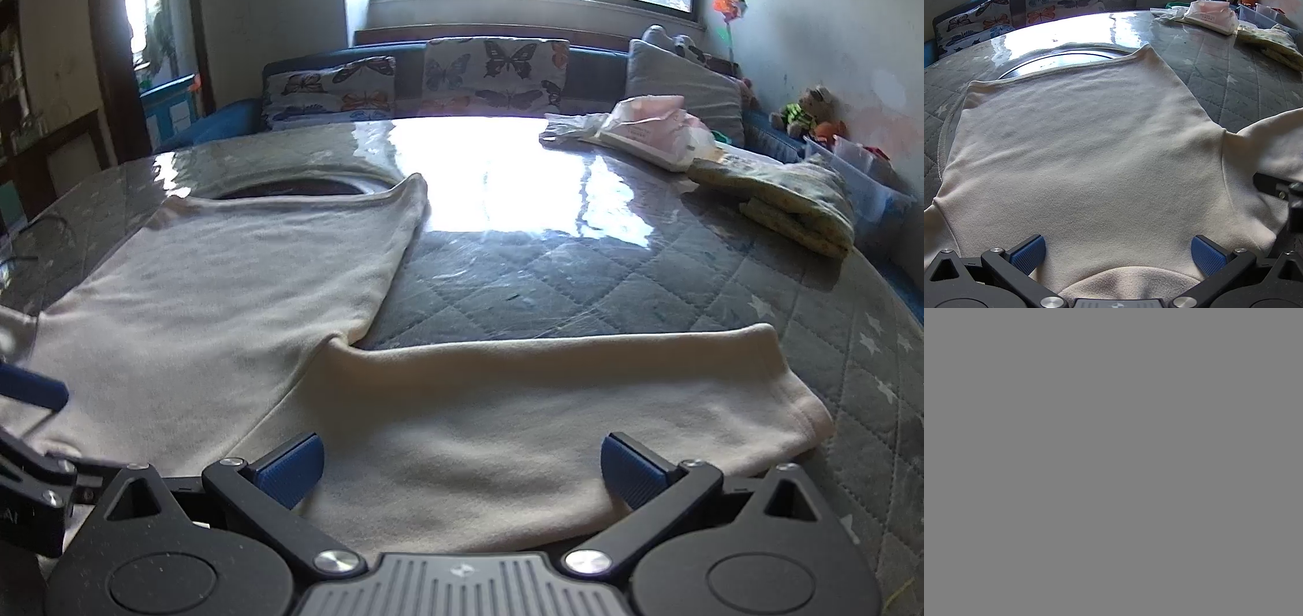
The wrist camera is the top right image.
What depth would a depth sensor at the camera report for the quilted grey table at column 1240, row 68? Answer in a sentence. The quilted grey table at column 1240, row 68 is at a depth of 0.337 metres.
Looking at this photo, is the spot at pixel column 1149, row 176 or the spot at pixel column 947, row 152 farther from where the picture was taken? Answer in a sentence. Comparing the spot at pixel column 947, row 152 and the spot at pixel column 1149, row 176, the more distant object is the spot at pixel column 947, row 152.
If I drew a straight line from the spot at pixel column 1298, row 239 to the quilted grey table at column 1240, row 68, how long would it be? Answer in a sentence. The segment joining the spot at pixel column 1298, row 239 and the quilted grey table at column 1240, row 68 has a length of 0.302 metres.
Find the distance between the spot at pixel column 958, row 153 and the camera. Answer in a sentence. The camera is separated from the spot at pixel column 958, row 153 by 0.207 metres.
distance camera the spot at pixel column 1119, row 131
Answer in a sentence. From where the picture was taken, the spot at pixel column 1119, row 131 is about 0.227 metres away.
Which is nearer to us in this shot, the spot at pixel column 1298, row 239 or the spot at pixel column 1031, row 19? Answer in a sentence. Out of the spot at pixel column 1298, row 239 and the spot at pixel column 1031, row 19, closest to the camera is the spot at pixel column 1298, row 239.
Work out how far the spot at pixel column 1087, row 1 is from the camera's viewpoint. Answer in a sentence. From where the picture was taken, the spot at pixel column 1087, row 1 is about 1.457 metres away.
